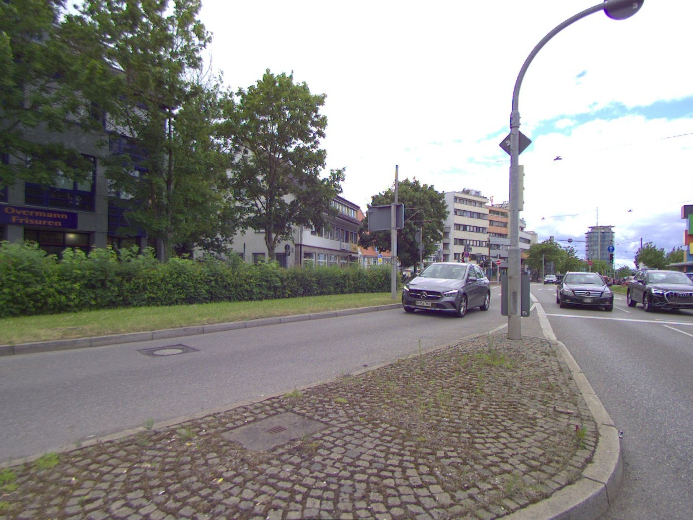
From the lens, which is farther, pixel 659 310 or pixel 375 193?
pixel 375 193

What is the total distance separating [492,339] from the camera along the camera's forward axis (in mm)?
7469

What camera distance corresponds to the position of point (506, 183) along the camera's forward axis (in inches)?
326

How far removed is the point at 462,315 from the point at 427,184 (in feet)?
122

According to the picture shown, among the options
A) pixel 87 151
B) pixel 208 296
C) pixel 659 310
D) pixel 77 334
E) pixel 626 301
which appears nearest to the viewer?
pixel 77 334

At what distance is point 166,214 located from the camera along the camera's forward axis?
66.0ft

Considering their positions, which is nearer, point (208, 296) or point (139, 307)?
point (139, 307)

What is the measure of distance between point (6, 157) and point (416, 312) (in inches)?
746

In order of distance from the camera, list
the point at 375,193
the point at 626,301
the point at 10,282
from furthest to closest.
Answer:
the point at 375,193
the point at 626,301
the point at 10,282

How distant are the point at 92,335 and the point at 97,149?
18.2 metres

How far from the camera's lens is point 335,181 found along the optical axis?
3007 cm

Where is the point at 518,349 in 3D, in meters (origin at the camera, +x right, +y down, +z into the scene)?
(2.64, 1.32, 6.65)

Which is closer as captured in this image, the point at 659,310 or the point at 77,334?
the point at 77,334

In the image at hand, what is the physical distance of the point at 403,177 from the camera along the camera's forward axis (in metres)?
49.1

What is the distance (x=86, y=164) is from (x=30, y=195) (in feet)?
12.2

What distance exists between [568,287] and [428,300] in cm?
758

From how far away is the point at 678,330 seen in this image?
10.4 m

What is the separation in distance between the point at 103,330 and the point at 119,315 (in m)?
1.44

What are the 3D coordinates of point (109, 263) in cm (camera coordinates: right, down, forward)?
(-669, 10, 1175)

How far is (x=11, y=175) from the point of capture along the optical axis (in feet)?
48.7

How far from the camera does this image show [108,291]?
1168cm

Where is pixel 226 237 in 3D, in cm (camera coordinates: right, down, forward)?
(-884, -161, 3094)

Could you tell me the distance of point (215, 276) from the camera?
1473 cm
